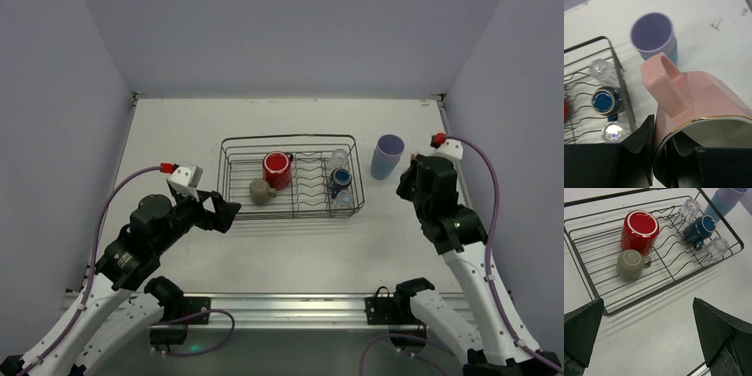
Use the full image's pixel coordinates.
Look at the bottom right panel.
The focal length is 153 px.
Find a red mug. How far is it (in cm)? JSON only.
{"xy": [640, 229], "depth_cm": 34.0}
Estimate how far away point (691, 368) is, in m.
0.362
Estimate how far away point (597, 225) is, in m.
0.442
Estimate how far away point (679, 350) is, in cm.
37.1
